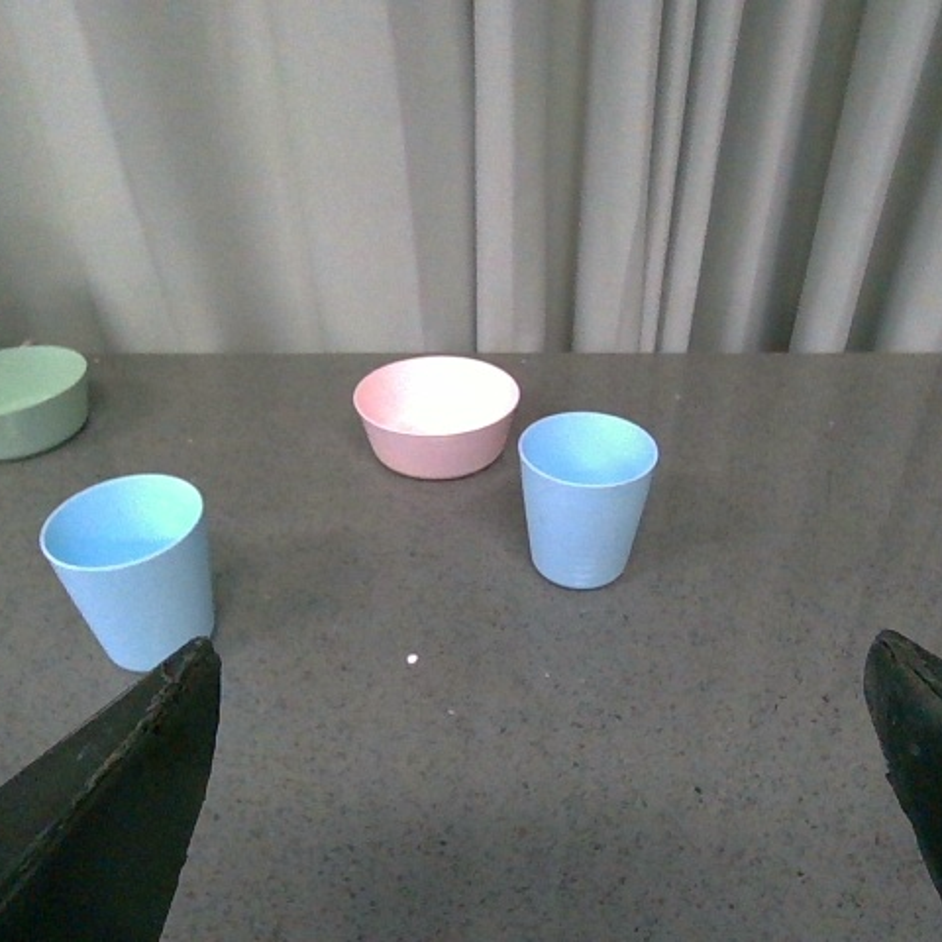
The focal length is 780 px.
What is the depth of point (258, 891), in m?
0.308
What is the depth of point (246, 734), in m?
0.373
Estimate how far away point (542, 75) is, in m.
0.603
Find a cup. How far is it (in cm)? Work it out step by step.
Location: (589, 462)
Edges: (587, 413), (587, 587)
Apparent size = 587 − 413 = 174 px
Actual size ≈ 10.5 cm
Depth = focal length × actual size ÷ apparent size = 780 × 10.5 ÷ 174 = 47.1 cm
